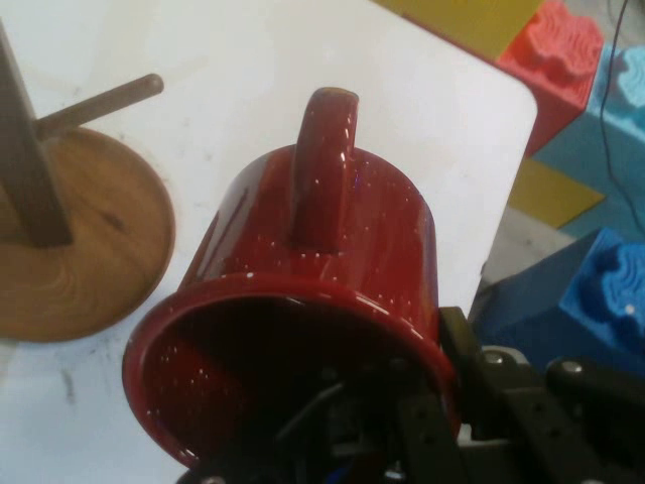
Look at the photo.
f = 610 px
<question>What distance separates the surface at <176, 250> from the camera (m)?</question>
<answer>Estimated at 0.410 m.</answer>
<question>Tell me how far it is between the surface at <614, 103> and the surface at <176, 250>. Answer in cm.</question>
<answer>Best guess: 67.2 cm.</answer>
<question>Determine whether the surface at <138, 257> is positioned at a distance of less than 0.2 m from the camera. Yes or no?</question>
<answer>No.</answer>
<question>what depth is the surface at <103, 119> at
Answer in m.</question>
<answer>The surface at <103, 119> sits about 0.433 m away.</answer>
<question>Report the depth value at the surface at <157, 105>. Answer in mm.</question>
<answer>Depth: 446 mm.</answer>
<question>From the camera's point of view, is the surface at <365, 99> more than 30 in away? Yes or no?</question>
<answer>No.</answer>
